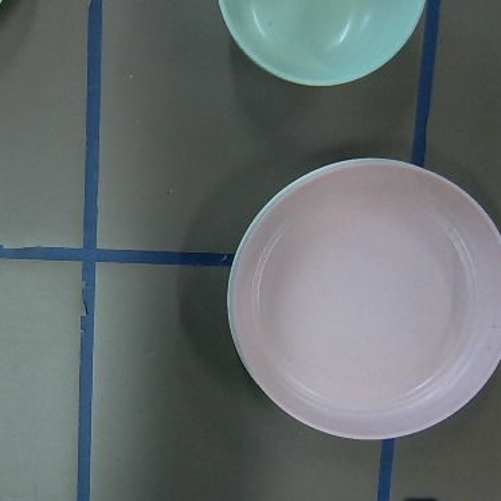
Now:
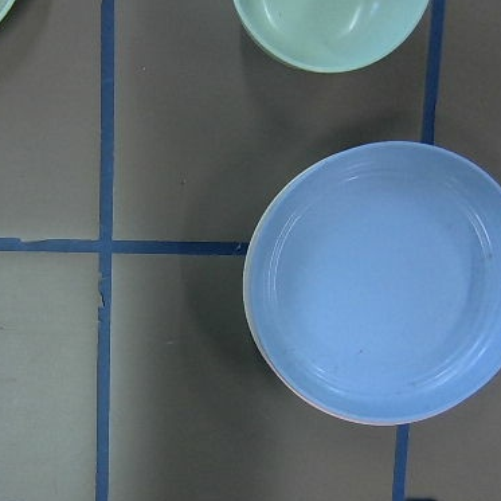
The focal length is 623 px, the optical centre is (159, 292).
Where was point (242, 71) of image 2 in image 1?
[231, 81]
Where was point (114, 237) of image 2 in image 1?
[99, 245]
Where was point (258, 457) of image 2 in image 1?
[240, 469]
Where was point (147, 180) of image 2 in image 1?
[132, 189]
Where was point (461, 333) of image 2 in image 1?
[446, 350]
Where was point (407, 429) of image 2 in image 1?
[392, 443]
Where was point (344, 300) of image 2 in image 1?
[329, 314]
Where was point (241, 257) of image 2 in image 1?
[226, 268]
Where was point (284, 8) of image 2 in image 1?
[274, 18]
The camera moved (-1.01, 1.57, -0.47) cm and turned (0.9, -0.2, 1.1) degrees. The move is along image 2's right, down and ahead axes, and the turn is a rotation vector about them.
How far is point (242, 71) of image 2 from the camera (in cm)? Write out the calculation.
Same point in image 1: (231, 81)
Lens distortion: small
Without the rotation = (231, 81) rotated by (-0.9, 0.2, -1.1) degrees = (229, 90)
Shift in y = 90 - 71 = 19 px
Pixels from centre = 90 - 292 = -202 px
Depth = (focal length * move down - pixels from centre * move ahead) / shift = (623 * 1.57 - (-202) * (-0.47)) / 19 = (978.11 - 94.94) / 19 = 883.17 / 19 = 46.5 cm
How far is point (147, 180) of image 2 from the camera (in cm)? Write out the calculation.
Same point in image 1: (132, 189)
Lens distortion: small
Without the rotation = (132, 189) rotated by (-0.9, 0.2, -1.1) degrees = (132, 200)
Shift in y = 200 - 180 = 20 px
Pixels from centre = 200 - 292 = -92 px
Depth = (focal length * move down - pixels from centre * move ahead) / shift = (623 * 1.57 - (-92) * (-0.47)) / 20 = (978.11 - 43.24) / 20 = 934.87 / 20 = 46.7 cm
